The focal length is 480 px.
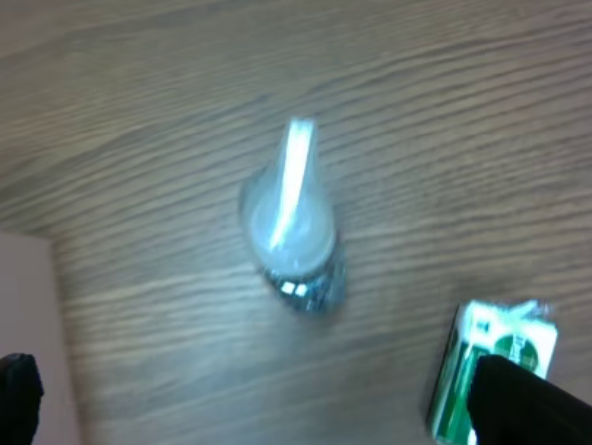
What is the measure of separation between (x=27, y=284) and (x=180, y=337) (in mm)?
112

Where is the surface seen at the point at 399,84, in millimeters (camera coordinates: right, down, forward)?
(77, -104, 362)

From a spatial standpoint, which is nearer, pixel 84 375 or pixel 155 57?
pixel 84 375

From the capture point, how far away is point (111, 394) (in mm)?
334

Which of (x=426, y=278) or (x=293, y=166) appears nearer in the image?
(x=293, y=166)

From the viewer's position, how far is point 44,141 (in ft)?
1.19

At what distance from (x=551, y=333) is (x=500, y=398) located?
0.25 m

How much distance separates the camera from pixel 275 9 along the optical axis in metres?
0.37

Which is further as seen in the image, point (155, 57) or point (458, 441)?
point (155, 57)

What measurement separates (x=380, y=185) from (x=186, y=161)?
0.480 feet

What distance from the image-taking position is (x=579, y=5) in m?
0.37

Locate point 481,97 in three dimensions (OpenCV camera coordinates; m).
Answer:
(0.135, -0.092, 0.359)

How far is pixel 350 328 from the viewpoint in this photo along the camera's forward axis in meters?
0.34

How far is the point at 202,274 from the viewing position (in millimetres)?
345

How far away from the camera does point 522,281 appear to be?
33.9cm

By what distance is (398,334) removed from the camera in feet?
1.10

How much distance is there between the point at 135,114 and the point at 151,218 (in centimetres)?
8.6

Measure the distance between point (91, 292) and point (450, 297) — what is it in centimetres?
25.9

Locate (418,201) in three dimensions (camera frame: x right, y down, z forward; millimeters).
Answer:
(87, -15, 349)

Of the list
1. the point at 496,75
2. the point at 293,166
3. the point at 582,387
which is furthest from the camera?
the point at 496,75

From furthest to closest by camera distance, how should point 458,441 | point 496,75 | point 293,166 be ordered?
point 496,75, point 458,441, point 293,166

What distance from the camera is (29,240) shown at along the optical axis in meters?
0.32

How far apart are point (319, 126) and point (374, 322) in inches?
5.81
